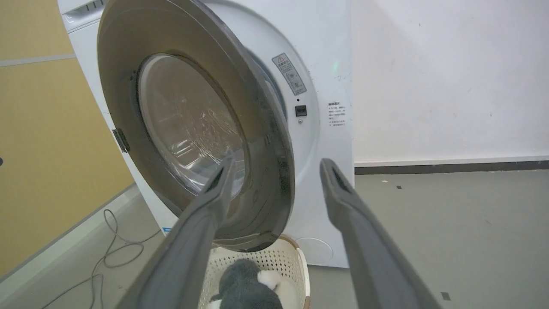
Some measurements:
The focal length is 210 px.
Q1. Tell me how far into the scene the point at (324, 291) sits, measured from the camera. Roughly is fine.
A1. 56 cm

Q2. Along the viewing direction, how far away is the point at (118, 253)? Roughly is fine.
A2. 83 cm

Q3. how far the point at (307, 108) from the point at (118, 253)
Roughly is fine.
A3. 95 cm

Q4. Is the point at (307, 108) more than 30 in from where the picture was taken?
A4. Nope

